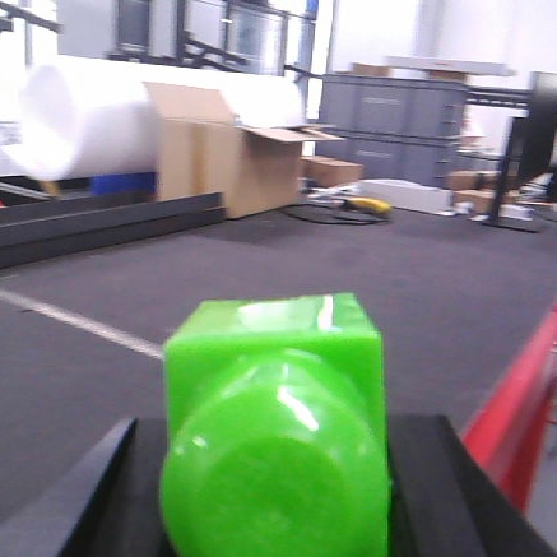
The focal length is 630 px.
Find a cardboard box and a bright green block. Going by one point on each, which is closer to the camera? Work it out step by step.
Cardboard box: at (207, 156), depth ≈ 176.7 cm
Bright green block: at (275, 483), depth ≈ 8.1 cm
Compare the depths: 8.1 < 176.7
Answer: bright green block
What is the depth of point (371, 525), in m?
0.085
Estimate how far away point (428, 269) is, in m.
1.424
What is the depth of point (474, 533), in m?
0.085
